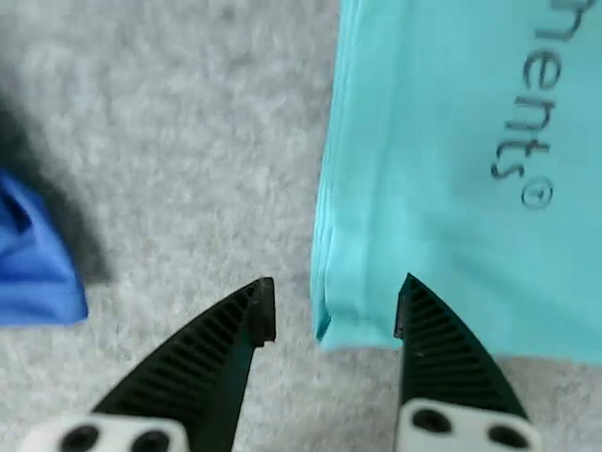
Is the spot at [506, 254] less than 40 cm out from the lens? Reply YES or NO. YES.
Range to the spot at [20, 206]? 15.2 cm.
which of the spot at [575, 49] and the spot at [539, 287] does the camera see from farther away The spot at [539, 287].
